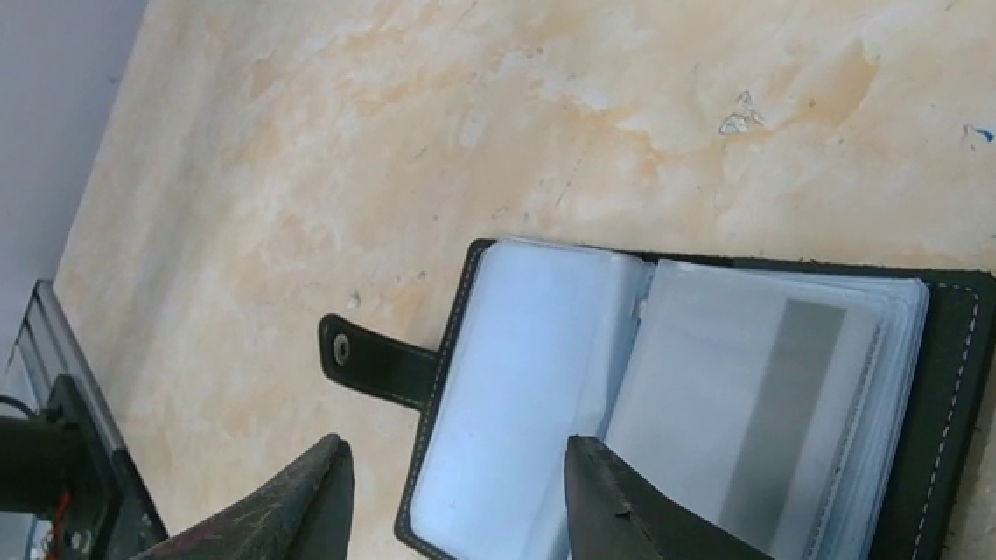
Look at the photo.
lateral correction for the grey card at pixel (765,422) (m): 0.06 right
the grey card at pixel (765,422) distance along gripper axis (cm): 1
